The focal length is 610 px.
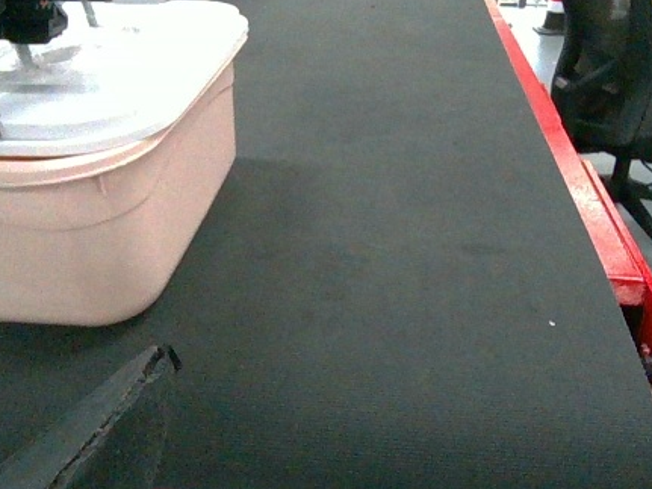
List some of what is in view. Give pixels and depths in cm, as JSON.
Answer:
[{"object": "box", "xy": [50, 230], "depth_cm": 37.4}, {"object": "black office chair", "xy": [639, 77], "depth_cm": 158.6}]

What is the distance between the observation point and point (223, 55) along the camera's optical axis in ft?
1.626

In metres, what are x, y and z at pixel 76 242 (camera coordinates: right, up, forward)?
(-0.153, 0.001, 0.381)

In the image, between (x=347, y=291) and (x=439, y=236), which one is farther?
(x=439, y=236)

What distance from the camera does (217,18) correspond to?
1.777 ft

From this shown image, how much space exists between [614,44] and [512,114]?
102.0cm

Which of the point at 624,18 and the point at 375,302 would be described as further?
the point at 624,18

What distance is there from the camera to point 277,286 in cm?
48.1

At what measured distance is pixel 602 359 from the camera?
15.94 inches

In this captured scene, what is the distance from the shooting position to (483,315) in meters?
0.446

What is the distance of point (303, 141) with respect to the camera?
28.52 inches

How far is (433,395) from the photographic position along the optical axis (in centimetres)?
39.0

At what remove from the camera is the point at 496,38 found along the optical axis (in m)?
1.101

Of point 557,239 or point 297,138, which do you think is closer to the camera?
point 557,239

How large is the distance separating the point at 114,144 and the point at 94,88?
60 mm

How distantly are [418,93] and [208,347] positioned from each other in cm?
56.7

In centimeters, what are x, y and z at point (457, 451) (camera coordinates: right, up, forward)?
(8.0, -12.6, 36.7)

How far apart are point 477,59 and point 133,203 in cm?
75.9
